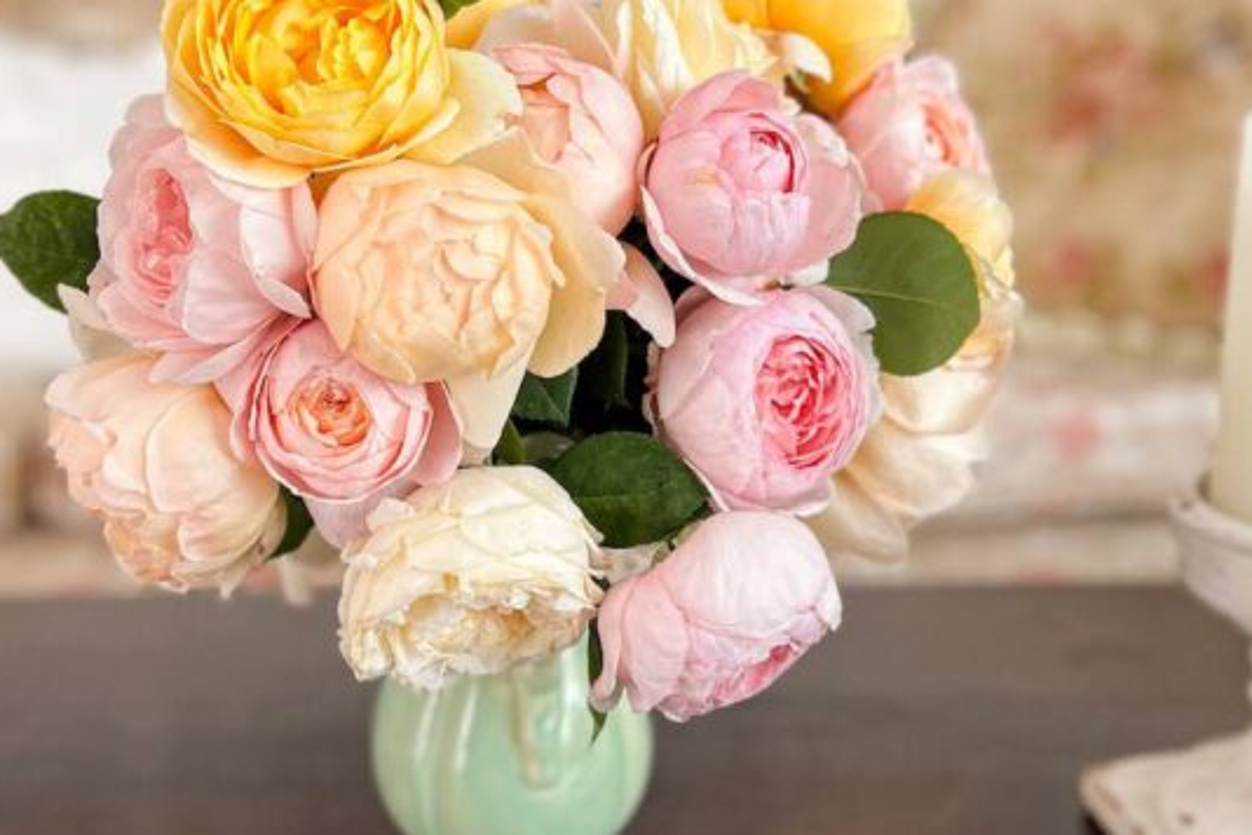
- What depth does the camera see the mint green vase near (509, 805) at, in millimeters? Just the number.
= 942
- Camera distance of the yellow rose near (324, 48), in millimeters? Just the number.
= 798
- Depth reading at the flower bouquet, in millimeters? Just the number.
= 801
- distance from the yellow rose near (324, 48) to the mint green vase near (509, 805), in millimeters? Just the number.
= 284
